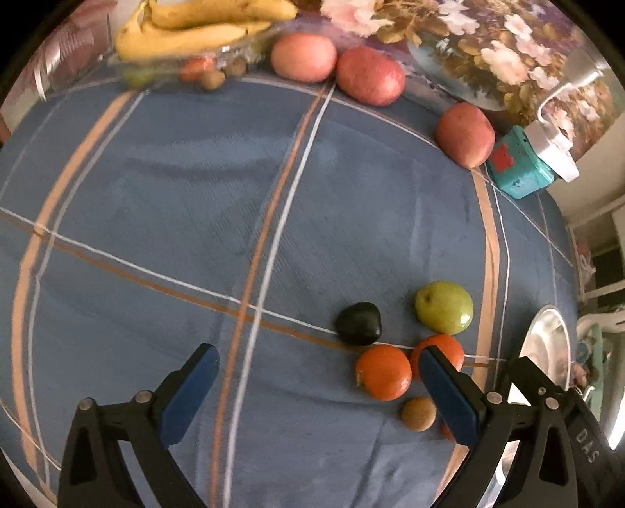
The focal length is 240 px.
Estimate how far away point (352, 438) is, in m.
0.14
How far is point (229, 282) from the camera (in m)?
0.14
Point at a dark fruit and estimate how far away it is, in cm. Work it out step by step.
Location: (359, 323)
Endpoints: (335, 326), (381, 322)
Apparent span = √((381 − 335)² + (326 − 322)²) = 46 px
Actual span ≈ 2.8 cm
Distance from the camera = focal length × actual span / apparent span = 240 × 2.8 / 46 = 14.6 cm
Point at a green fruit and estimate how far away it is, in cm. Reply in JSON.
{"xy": [443, 306], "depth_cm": 14.3}
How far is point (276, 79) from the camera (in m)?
0.20
